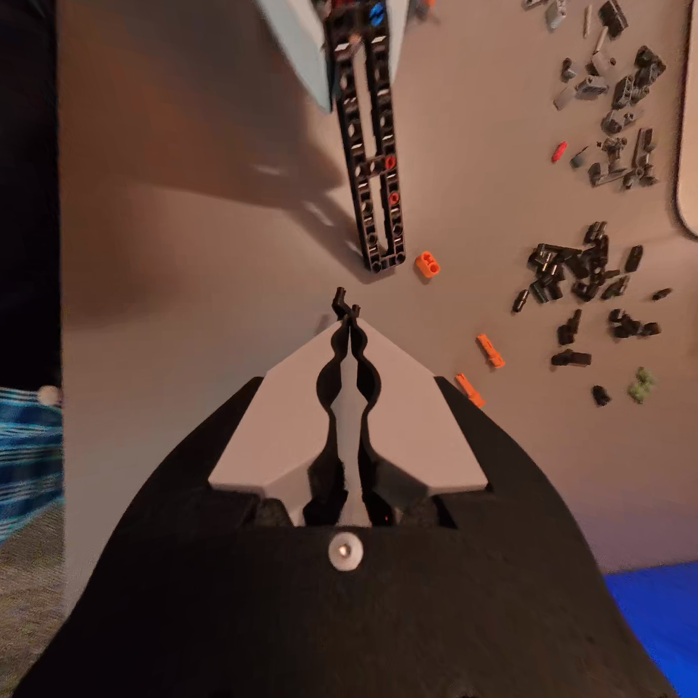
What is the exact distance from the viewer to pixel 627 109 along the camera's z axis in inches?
9.19

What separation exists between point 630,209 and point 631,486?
21.5 centimetres

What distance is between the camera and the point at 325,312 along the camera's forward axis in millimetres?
170

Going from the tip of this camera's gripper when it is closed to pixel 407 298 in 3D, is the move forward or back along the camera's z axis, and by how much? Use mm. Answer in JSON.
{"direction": "forward", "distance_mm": 30}

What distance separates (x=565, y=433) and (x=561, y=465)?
2.2 cm

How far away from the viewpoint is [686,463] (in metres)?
0.238

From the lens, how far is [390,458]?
2.73 inches

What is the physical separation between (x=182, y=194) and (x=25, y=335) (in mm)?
103

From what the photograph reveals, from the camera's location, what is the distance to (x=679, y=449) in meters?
0.236

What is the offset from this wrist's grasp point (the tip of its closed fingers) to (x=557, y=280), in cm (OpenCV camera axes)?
(14.7, -3.4, 5.5)

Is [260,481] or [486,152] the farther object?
[486,152]

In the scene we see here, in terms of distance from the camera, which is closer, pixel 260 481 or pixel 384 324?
pixel 260 481

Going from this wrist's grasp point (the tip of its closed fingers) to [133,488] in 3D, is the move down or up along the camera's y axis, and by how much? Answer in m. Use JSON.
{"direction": "down", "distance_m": 0.083}

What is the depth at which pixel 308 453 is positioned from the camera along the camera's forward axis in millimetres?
70

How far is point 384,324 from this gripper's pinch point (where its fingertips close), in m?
0.034

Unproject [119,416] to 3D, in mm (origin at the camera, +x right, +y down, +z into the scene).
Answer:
(-112, 33, 143)

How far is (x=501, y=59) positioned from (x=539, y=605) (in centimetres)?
30.0

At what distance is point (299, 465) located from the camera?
0.220ft

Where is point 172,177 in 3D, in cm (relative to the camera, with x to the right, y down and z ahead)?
(-9.1, -8.8, 15.1)

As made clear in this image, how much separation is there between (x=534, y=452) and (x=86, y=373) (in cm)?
26.7

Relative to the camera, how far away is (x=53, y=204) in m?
0.140

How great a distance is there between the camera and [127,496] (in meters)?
0.142

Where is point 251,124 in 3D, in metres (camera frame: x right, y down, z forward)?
(-0.054, -0.124, 0.161)

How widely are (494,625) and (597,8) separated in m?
0.398

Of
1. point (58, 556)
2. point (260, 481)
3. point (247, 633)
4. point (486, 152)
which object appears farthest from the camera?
point (58, 556)

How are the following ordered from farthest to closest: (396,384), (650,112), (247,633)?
(650,112)
(396,384)
(247,633)
